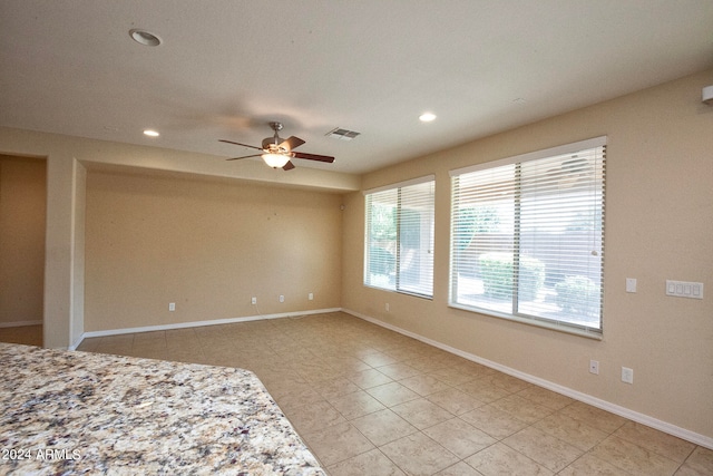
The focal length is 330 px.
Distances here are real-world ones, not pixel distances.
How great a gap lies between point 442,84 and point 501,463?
2828 millimetres

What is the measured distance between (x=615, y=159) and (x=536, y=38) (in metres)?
1.49

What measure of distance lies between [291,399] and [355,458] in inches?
39.8

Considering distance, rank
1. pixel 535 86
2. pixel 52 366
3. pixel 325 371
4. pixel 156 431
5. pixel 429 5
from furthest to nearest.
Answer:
pixel 325 371, pixel 535 86, pixel 429 5, pixel 52 366, pixel 156 431

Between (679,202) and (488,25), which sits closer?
(488,25)

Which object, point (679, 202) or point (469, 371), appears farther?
point (469, 371)

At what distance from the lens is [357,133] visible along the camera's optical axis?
394 cm

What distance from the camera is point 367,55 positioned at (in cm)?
231

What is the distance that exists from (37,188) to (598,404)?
8.20m

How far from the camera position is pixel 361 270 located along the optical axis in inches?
249

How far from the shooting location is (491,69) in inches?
97.5

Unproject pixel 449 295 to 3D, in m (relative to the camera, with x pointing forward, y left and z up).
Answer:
(4.43, -1.25, -0.78)

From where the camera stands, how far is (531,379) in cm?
344

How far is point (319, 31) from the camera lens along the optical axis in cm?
206

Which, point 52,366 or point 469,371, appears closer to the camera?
point 52,366

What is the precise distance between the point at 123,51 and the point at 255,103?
3.48 feet

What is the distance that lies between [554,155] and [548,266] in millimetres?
1131

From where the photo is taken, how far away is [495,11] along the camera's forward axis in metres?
1.86

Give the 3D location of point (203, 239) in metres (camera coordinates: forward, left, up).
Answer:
(5.59, 2.61, -0.02)

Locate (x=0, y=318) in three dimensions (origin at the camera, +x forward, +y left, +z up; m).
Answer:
(5.26, 5.70, -1.28)

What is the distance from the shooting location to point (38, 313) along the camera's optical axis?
5461 mm

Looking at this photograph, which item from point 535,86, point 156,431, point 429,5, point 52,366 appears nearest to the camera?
point 156,431

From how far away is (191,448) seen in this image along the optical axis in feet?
2.39
